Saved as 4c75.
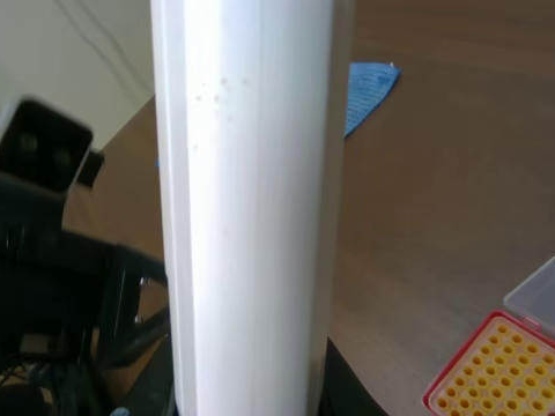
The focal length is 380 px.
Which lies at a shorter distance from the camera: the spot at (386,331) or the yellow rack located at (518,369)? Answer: the yellow rack located at (518,369)
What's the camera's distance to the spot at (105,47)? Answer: 1449 mm
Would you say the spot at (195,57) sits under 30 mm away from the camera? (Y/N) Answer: N
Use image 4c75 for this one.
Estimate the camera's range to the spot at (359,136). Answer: 494 mm
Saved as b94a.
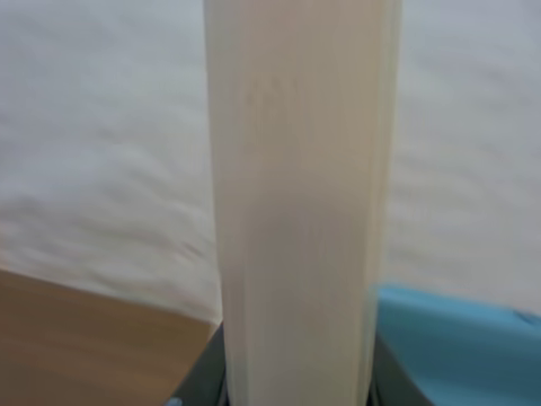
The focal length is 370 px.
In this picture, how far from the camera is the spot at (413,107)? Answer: 430 mm
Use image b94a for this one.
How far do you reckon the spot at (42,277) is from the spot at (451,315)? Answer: 652 mm
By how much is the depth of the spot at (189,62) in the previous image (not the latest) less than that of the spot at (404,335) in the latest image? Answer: 131 mm
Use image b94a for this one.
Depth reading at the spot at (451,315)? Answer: 176 mm
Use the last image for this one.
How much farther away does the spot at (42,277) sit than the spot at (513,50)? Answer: 239 mm
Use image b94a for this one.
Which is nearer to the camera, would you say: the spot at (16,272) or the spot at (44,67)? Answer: the spot at (44,67)
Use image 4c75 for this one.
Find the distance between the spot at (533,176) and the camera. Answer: 376 mm
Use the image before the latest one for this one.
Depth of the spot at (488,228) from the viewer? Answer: 368 mm
